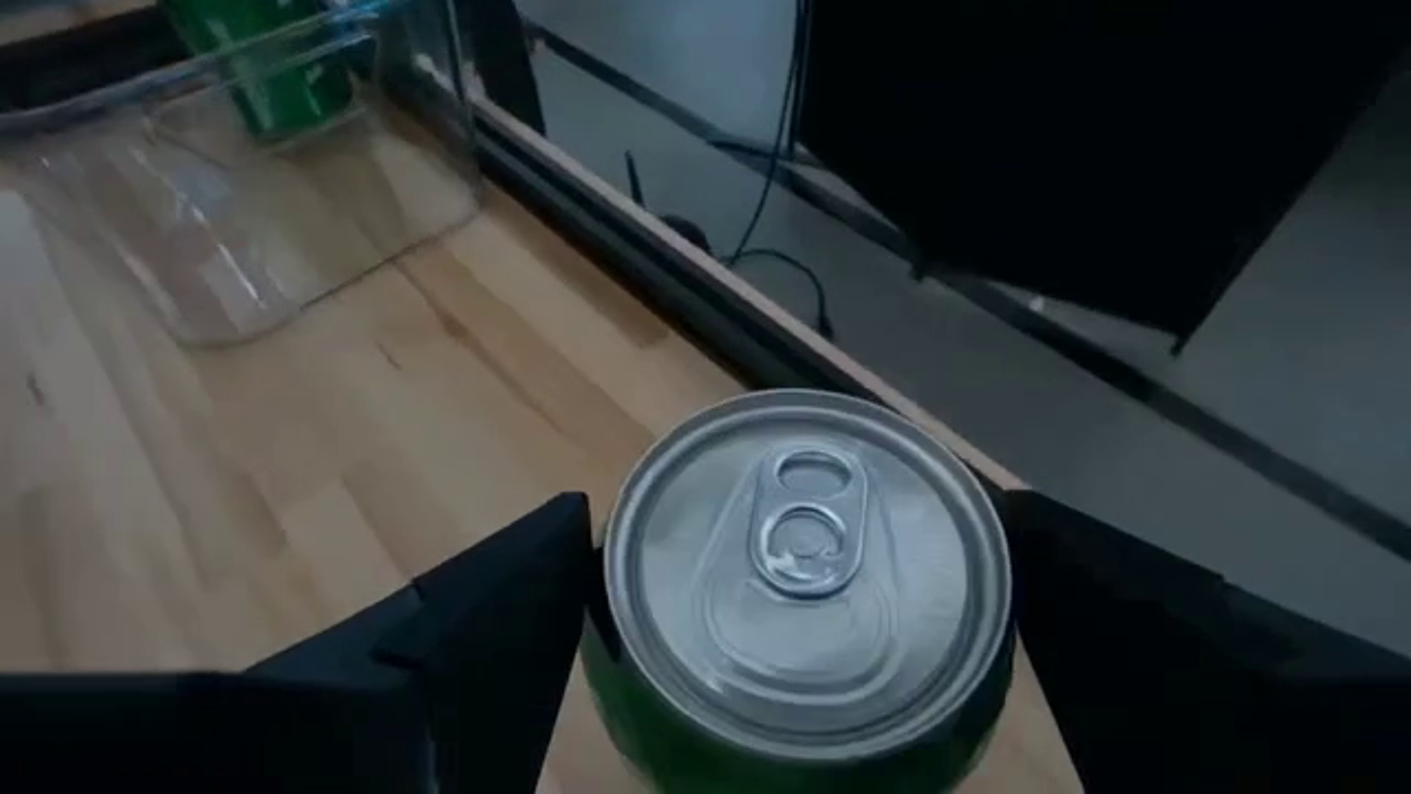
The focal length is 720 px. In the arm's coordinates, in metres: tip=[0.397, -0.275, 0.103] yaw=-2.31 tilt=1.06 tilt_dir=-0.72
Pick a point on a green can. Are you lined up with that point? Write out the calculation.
Green can: at (805, 585)
Where the gripper would land if lowered vertically: (783, 519)
Error right in the picture ≈ 0.001 m
Error up in the picture ≈ -0.017 m
Picture right, in the arm's axes = (cos(yaw), sin(yaw)) = (cos(-2.31), sin(-2.31)) = (-0.674, -0.739)
Picture up, in the arm's axes = (-sin(yaw), cos(yaw)) = (0.739, -0.674)
Move = error right × picture right + error up × picture up = 0.001 × (-0.674, -0.739) + (-0.017) × (0.739, -0.674) = (-0.013, 0.011) m
New position = tip + move = (0.397, -0.275) + (-0.013, 0.011) = (0.384, -0.264) m
Distance to move = √((-0.013)² + 0.011²) = 0.017 m
Lined up (within 0.02 m)? 0.017 < 0.02, so yes
